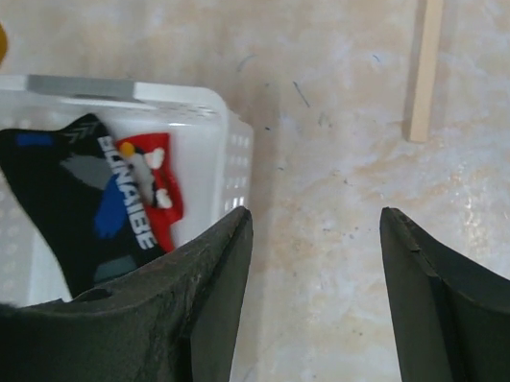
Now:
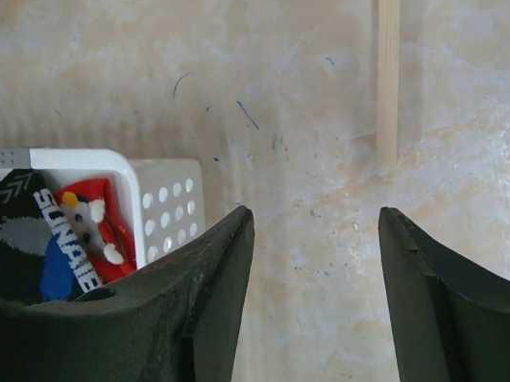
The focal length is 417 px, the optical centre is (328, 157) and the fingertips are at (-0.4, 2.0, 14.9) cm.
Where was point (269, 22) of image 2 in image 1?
[330, 22]
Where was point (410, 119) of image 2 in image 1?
[436, 111]
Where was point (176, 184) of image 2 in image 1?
[241, 137]
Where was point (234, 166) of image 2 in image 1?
[283, 136]
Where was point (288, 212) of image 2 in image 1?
[325, 179]
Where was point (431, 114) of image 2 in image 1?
[453, 109]
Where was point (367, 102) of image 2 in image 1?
[403, 94]
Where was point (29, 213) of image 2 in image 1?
[93, 153]
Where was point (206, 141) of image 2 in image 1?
[261, 112]
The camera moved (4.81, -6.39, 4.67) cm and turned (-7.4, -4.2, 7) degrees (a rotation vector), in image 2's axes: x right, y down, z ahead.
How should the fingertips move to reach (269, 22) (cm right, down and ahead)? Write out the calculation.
In image 1: (330, 22)
Lens distortion: small
With the camera's turn undone = (330, 22) rotated by (7.4, 4.2, -7) degrees = (341, -42)
Parallax in x = 341 − 269 = 72 px
Pixels from centre = 341 − 328 = 13 px
Depth = (focal length × move right − pixels from centre × move ahead) ÷ parallax = (417 × 4.81 − 13 × 4.67) ÷ 72 = (2005.77 − 60.71) ÷ 72 = 1945.06 ÷ 72 = 27.0 cm
Right of the camera = (x − centre x) × depth ÷ focal length = (269 − 328) × 27.0 ÷ 417 = -3.8 cm
Down from the camera = (y − centre y) × depth ÷ focal length = (22 − 157) × 27.0 ÷ 417 = -8.7 cm
From the fingertips = (right, down, depth) − fingertips = (-3.8, -8.7, 27.0) − (-0.4, 2.0, 14.9) = (-3.4, -10.7, 12.1) cm
Between the fingers? no
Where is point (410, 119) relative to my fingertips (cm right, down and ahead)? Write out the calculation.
In image 1: (436, 111)
Lens distortion: small
With the camera's turn undone = (436, 111) rotated by (7.4, 4.2, -7) degrees = (462, 38)
Parallax in y = 38 − 119 = -81 px
Pixels from centre = 38 − 157 = -119 px
Depth = (focal length × move down − pixels from centre × move ahead) ÷ parallax = (417 × (-6.39) − (-119) × 4.67) ÷ (-81) = (-2664.63 − (-555.73)) ÷ (-81) = -2108.9 ÷ (-81) = 26.0 cm
Right of the camera = (x − centre x) × depth ÷ focal length = (410 − 328) × 26.0 ÷ 417 = 5.1 cm
Down from the camera = (y − centre y) × depth ÷ focal length = (119 − 157) × 26.0 ÷ 417 = -2.4 cm
From the fingertips = (right, down, depth) − fingertips = (5.1, -2.4, 26.0) − (-0.4, 2.0, 14.9) = (5.5, -4.4, 11.1) cm
Between the fingers? no
